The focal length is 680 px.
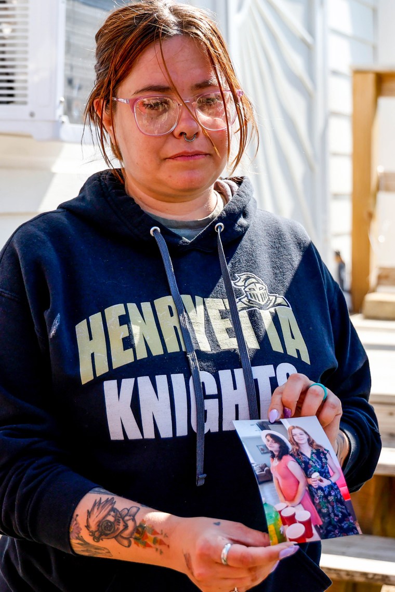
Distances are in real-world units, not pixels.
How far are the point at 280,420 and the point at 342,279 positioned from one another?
14.7 ft

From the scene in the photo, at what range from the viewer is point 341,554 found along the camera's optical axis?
229 centimetres

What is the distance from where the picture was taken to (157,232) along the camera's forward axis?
1407mm

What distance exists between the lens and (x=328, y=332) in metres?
1.51

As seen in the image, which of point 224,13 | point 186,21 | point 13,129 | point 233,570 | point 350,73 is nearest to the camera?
point 233,570

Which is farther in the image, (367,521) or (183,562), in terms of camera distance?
(367,521)

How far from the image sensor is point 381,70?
4.11 m

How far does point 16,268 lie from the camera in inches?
51.0

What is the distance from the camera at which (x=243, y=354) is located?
1.35m

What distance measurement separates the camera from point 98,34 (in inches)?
58.9

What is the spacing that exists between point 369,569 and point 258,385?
1154 millimetres

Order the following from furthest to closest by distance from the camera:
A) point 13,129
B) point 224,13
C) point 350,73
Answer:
1. point 350,73
2. point 224,13
3. point 13,129

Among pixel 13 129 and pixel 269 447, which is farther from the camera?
pixel 13 129

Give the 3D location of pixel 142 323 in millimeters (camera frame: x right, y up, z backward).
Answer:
(-107, -54, -1325)

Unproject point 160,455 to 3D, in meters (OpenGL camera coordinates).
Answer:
(-0.07, -0.30, -1.28)

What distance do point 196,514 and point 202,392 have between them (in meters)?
0.23

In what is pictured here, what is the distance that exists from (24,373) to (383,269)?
12.7 feet

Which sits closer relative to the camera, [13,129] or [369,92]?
[13,129]

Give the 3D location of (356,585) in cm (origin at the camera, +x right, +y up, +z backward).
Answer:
(55, -100, -236)

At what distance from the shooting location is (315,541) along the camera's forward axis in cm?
148

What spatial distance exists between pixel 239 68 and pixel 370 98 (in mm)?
873

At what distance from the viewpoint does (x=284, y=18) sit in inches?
194

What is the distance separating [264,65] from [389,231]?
2954mm
